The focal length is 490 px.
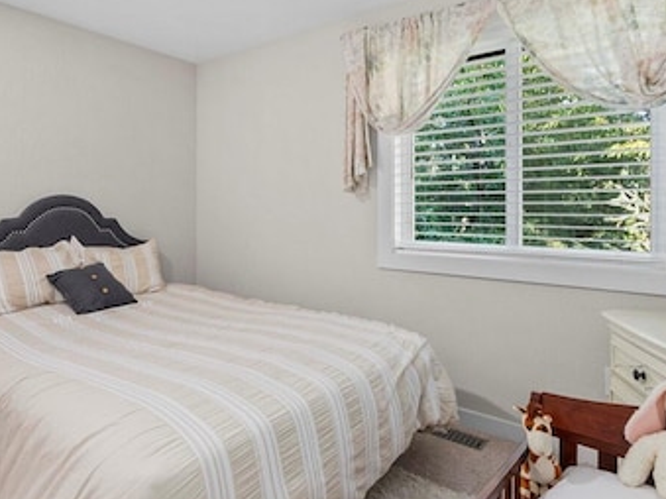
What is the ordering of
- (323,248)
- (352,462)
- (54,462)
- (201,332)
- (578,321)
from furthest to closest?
(323,248) → (578,321) → (201,332) → (352,462) → (54,462)

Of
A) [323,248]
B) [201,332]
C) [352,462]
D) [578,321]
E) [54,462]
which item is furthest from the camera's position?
[323,248]

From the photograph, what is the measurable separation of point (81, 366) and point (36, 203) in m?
1.74

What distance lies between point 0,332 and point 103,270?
838 mm

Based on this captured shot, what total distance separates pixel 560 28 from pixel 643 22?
1.05 ft

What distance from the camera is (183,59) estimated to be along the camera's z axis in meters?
3.96

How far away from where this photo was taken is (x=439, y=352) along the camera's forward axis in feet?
10.1

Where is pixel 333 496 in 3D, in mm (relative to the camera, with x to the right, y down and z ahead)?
(-21, 834, 1690)

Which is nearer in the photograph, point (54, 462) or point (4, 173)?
point (54, 462)

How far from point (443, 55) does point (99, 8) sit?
6.95 feet

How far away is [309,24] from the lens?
338 centimetres

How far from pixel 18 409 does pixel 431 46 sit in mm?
2711

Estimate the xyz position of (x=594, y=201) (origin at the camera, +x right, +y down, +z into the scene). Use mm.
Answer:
(1234, -236, 2702)

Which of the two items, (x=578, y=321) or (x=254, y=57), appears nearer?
(x=578, y=321)

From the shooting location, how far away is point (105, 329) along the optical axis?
90.9 inches

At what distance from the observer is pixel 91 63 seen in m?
3.25

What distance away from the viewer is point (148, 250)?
11.1ft

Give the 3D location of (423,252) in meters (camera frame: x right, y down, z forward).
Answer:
(0.50, 0.02, 3.14)

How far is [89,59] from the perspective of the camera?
10.6 ft

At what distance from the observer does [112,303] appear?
2745 mm

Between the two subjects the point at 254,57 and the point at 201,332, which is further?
the point at 254,57

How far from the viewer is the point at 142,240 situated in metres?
3.63

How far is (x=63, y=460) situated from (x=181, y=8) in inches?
109
